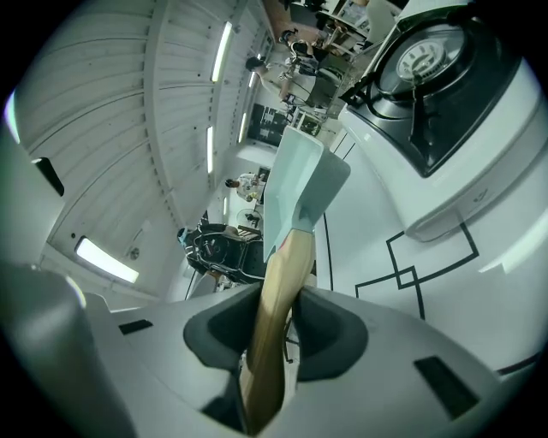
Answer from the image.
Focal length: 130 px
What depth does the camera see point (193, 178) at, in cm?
About 328.5 centimetres.
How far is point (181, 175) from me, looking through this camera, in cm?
Roughly 264.1 centimetres.
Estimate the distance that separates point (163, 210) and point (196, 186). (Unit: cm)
~150.2 centimetres
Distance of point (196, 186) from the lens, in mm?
It's roughly 3619 millimetres from the lens.
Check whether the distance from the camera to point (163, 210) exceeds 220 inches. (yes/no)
no
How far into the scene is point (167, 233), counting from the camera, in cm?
267.9 centimetres, roughly.
